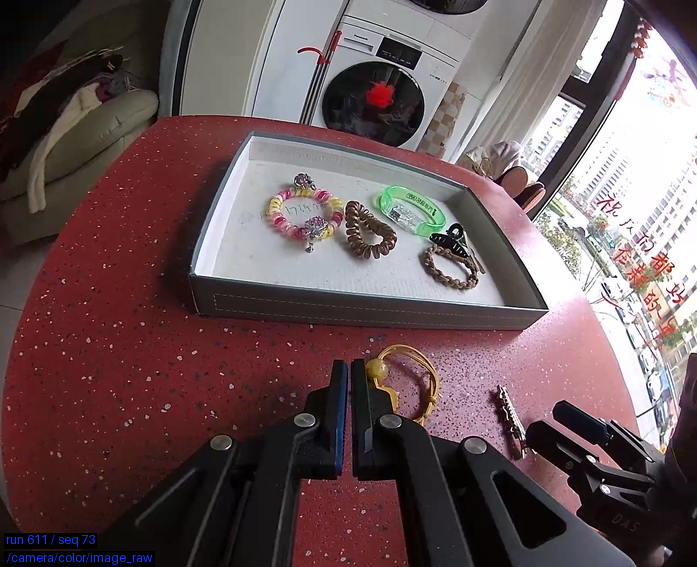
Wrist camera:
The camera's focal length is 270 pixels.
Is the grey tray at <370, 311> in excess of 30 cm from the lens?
No
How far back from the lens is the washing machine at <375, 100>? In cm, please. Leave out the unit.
100
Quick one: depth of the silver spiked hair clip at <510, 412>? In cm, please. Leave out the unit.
16
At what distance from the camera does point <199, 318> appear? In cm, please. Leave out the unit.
14
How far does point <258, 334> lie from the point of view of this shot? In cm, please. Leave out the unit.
15
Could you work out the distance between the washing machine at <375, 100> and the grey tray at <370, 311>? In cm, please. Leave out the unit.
126
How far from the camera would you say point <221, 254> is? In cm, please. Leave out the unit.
17
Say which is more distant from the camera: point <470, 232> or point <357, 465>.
point <470, 232>
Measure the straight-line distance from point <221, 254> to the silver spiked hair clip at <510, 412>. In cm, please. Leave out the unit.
24
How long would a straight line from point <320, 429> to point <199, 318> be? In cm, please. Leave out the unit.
10
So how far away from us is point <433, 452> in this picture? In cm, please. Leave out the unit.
6
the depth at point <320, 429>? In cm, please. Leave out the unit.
8
